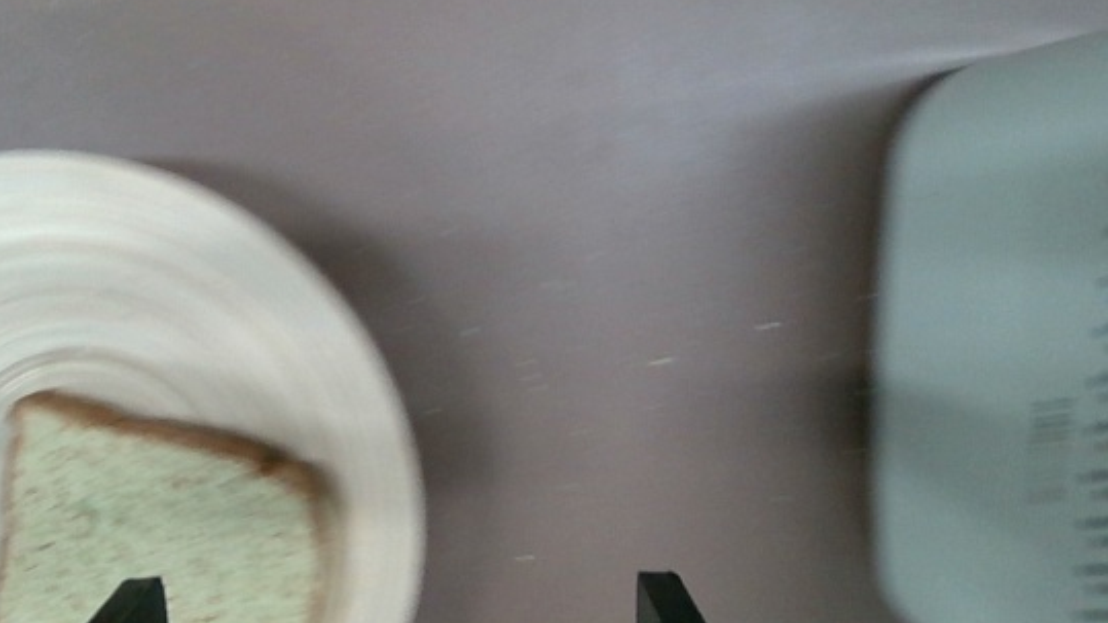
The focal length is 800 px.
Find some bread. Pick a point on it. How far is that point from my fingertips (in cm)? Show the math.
Where the fingertips would meet: at (402, 589), depth ≈ 16.4 cm
Bread: at (118, 496), depth ≈ 33.6 cm
Ahead = object depth − fingertip depth = 33.6 − 16.4 = 17.2 cm
Right of the fingertips ≈ -13.2 cm
Down from the fingertips ≈ 2.4 cm
Straight-line distance = √(ahead² + right² + down²) = √(17.2² + (-13.2)² + 2.4²) = 21.8 cm
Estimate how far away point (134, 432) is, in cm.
32.9
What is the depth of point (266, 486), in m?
0.324
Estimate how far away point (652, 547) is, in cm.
35.7
